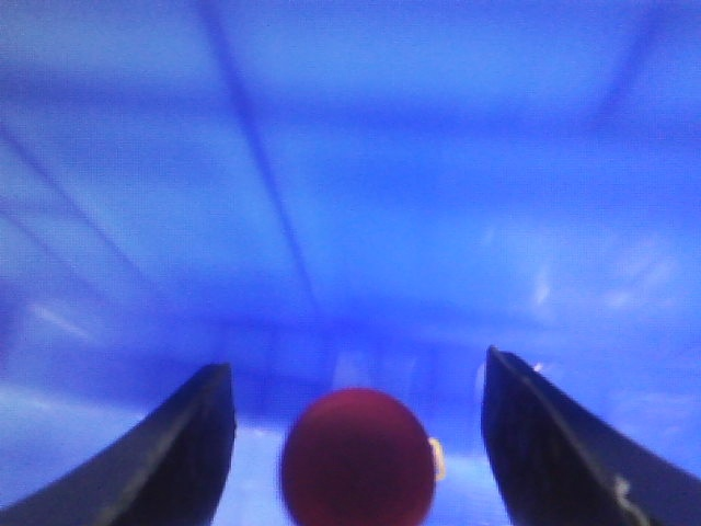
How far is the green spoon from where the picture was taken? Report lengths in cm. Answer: No green spoon in view, so I can't say.
Can you see the blurred red button? Answer: Yes.
